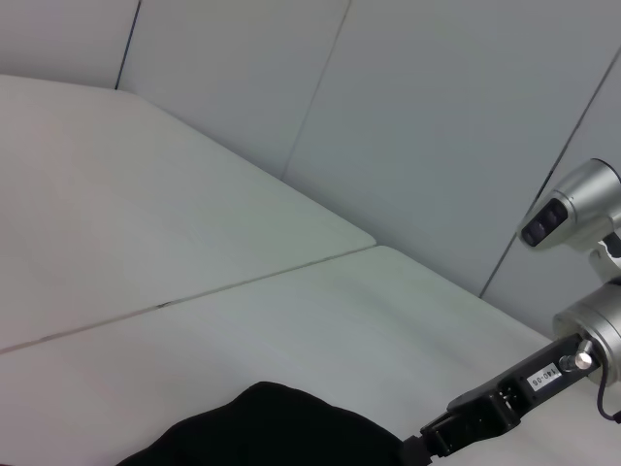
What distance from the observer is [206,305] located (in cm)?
54.3

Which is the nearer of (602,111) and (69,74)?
(602,111)

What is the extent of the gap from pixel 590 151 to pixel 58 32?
0.85 meters

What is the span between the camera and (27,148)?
27.91 inches

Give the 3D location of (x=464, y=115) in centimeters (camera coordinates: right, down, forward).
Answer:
(23.2, -17.6, 85.9)

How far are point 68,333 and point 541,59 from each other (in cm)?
68.6

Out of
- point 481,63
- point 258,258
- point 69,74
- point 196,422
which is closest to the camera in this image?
point 196,422

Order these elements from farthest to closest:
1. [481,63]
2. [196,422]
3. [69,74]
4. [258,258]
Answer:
[69,74], [481,63], [258,258], [196,422]

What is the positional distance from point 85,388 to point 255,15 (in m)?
0.77

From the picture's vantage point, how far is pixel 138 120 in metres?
0.98

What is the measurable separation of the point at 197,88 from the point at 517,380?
32.60 inches

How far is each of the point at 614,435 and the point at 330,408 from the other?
1.175 feet

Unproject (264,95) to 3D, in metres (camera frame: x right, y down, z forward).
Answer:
(-0.067, -0.242, 1.015)

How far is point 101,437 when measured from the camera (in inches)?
14.07

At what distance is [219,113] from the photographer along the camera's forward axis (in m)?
1.06

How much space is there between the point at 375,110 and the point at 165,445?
2.210ft

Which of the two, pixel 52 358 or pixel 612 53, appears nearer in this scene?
pixel 52 358

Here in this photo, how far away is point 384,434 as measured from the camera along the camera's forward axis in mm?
454

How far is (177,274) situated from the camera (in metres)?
0.57

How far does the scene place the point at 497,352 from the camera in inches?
27.77

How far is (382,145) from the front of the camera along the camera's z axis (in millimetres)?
925

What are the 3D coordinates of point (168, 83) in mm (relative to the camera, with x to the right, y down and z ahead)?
(-251, -285, 1102)
